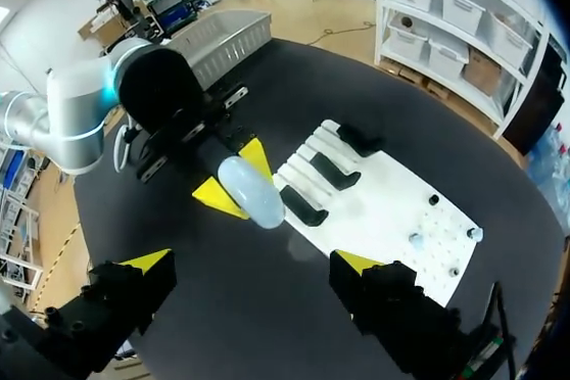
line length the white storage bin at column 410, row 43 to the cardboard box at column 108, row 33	321 cm
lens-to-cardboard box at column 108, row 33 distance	177 cm
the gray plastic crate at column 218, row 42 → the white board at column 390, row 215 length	63 cm
